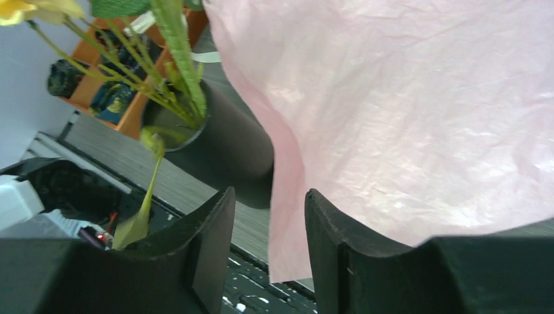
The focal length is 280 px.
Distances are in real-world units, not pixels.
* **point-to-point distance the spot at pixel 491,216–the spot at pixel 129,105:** 55 cm
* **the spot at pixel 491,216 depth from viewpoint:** 30 cm
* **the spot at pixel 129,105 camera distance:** 49 cm
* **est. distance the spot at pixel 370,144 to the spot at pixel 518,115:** 17 cm
